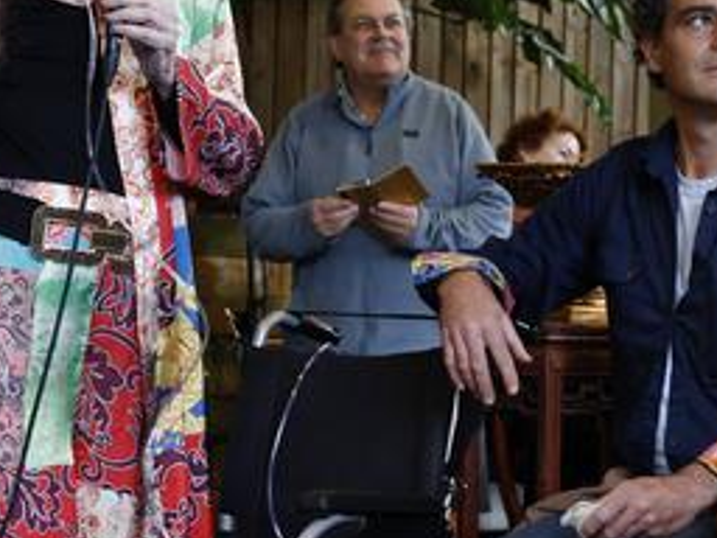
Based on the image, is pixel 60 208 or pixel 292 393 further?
pixel 292 393

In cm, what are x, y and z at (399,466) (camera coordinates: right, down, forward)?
(7, 32, 403)

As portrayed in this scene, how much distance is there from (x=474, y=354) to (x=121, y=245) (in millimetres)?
669

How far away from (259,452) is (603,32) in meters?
6.41

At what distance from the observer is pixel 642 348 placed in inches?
149

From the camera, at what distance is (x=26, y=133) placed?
3263 mm

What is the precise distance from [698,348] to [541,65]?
617 cm

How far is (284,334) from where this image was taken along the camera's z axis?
169 inches

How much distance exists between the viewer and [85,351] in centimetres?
325

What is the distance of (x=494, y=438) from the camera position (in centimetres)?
497

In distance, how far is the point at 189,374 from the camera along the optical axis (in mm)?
3318

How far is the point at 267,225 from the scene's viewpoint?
607 cm

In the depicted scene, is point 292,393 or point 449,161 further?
point 449,161

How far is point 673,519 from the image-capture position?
11.6ft

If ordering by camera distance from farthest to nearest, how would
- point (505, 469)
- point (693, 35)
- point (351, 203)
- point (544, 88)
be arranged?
1. point (544, 88)
2. point (351, 203)
3. point (505, 469)
4. point (693, 35)

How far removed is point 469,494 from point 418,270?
3.03 ft

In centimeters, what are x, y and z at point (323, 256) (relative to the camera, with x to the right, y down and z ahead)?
(-8, -3, 596)

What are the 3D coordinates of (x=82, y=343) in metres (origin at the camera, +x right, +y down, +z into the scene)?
(-0.36, 0.10, 3.25)

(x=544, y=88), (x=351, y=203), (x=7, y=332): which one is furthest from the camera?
(x=544, y=88)

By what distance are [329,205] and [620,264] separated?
203 centimetres

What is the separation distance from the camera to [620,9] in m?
9.59

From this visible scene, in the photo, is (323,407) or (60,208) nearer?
(60,208)

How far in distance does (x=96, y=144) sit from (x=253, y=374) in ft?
3.09
